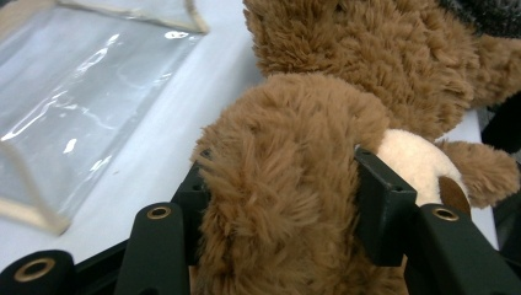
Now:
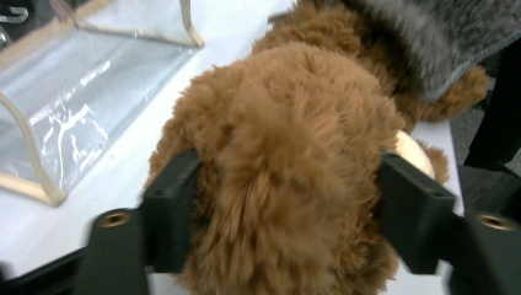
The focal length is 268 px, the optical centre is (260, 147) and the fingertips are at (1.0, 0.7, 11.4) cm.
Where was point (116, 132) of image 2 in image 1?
[118, 141]
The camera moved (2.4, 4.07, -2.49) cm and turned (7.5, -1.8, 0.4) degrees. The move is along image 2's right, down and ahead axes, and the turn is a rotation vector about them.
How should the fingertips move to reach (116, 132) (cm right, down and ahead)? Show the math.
Match in image 1: (118, 141)
Lens distortion: small
Corrected for the turn = (118, 141) rotated by (-7.5, 1.8, -0.4) degrees = (128, 177)
Shift in y = 177 - 132 = 45 px
Pixels from centre = 177 - 147 = 30 px
Depth = (focal length * move down - pixels from centre * move ahead) / shift = (268 * 4.07 - 30 * (-2.49)) / 45 = (1090.76 - (-74.7)) / 45 = 1165.46 / 45 = 25.9 cm
Right of the camera = (x - centre x) * depth / focal length = (116 - 260) * 25.9 / 268 = -13.9 cm
Down from the camera = (y - centre y) * depth / focal length = (132 - 147) * 25.9 / 268 = -1.4 cm
From the fingertips = (right, down, depth) - fingertips = (-13.9, -1.4, 25.9) - (1.0, 0.7, 11.4) = (-14.9, -2.1, 14.5) cm
Between the fingers? no
